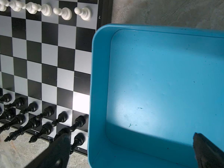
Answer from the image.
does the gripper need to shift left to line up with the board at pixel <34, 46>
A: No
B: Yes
B
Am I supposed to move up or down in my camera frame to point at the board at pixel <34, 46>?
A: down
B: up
B
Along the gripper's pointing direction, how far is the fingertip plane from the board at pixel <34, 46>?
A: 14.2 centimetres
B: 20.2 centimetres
A
